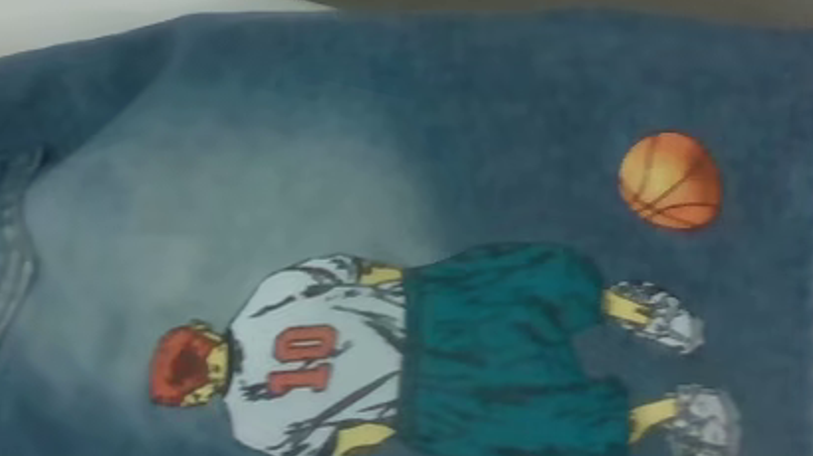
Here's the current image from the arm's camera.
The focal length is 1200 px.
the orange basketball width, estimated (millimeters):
26
